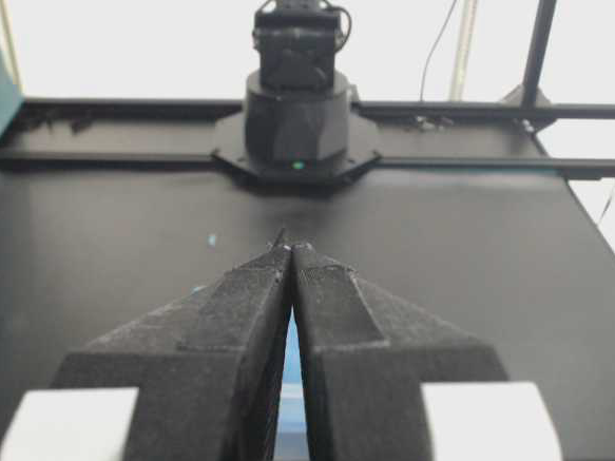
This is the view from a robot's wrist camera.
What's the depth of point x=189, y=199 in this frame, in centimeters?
74.4
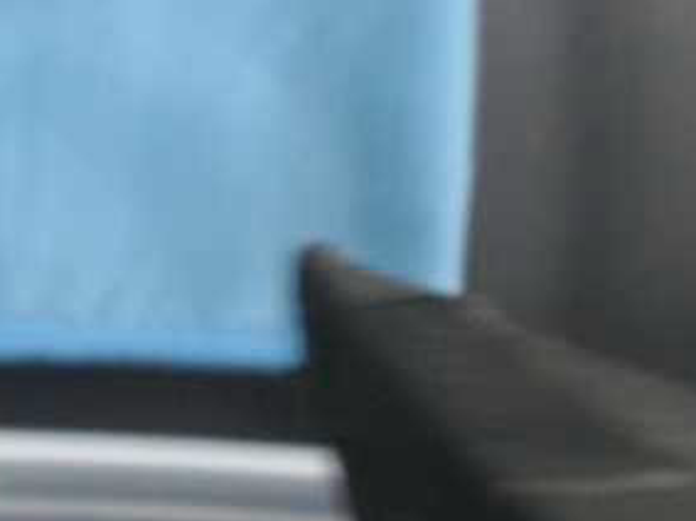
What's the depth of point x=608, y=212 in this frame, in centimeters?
38.4
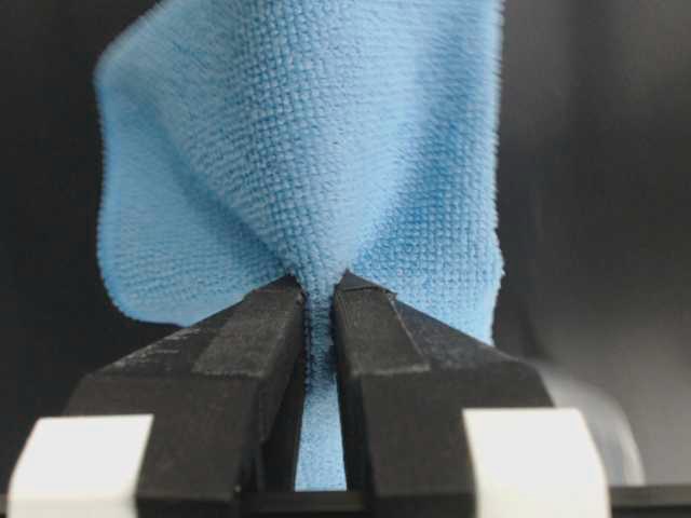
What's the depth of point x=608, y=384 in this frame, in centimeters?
31.9
